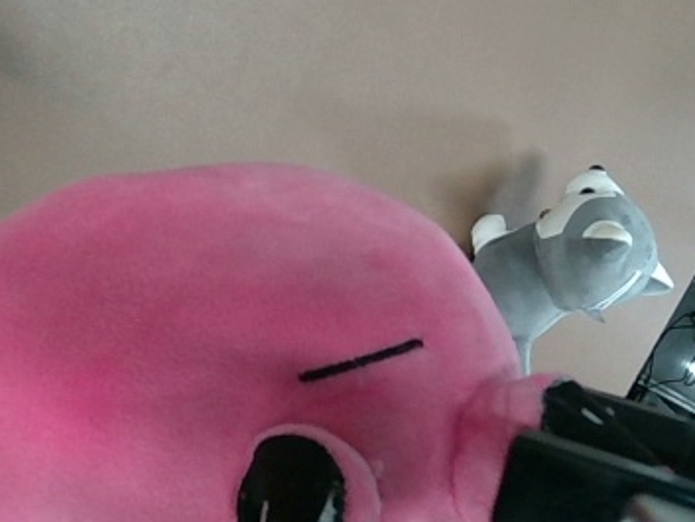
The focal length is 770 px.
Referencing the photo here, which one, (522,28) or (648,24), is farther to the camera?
(648,24)

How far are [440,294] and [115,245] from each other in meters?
0.082

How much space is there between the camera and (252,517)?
0.472ft

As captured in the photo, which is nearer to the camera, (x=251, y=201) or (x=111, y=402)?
(x=111, y=402)

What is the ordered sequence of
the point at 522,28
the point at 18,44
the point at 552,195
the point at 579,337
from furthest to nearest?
the point at 579,337
the point at 552,195
the point at 522,28
the point at 18,44

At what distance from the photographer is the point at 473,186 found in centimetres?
71.6

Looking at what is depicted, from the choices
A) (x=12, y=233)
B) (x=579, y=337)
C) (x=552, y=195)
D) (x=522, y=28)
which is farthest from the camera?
(x=579, y=337)

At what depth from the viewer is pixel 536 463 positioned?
0.164 meters

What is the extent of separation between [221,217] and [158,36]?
1.090 ft

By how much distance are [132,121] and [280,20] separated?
12.6 centimetres

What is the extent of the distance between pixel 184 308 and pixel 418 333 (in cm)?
5.7

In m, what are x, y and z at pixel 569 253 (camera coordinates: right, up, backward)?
(0.192, 0.006, -0.654)

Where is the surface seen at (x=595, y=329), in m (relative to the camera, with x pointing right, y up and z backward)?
(0.302, -0.085, -0.919)

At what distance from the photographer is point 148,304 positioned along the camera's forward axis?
0.181m

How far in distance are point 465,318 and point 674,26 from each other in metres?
0.760

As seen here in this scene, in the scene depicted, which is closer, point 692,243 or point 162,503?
point 162,503

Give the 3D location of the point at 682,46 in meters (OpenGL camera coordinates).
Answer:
(0.372, 0.237, -0.853)

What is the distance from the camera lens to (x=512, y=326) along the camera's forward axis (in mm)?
710

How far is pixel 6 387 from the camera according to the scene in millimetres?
175

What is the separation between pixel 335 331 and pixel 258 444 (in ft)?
0.116

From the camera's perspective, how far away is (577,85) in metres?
0.763

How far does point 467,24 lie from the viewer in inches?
25.47

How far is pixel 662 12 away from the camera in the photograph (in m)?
0.811
